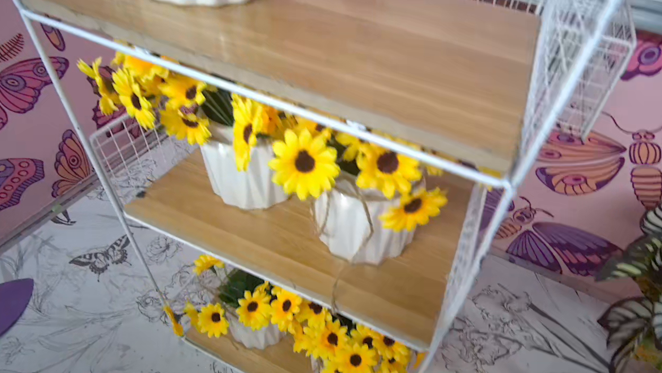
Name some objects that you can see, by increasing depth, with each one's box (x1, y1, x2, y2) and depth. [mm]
yellow artificial sunflower plant: [356, 143, 422, 198], 188 mm
yellow artificial sunflower plant: [380, 188, 447, 232], 192 mm
yellow artificial sunflower plant: [232, 95, 265, 172], 200 mm
yellow artificial sunflower plant: [269, 126, 341, 200], 202 mm
yellow artificial sunflower plant: [77, 57, 121, 116], 253 mm
green leafy plant: [200, 86, 234, 127], 263 mm
white ribbed pot: [315, 173, 414, 265], 263 mm
white ribbed pot: [201, 121, 289, 209], 315 mm
green leafy plant: [216, 268, 265, 309], 432 mm
white ribbed pot: [225, 311, 284, 350], 462 mm

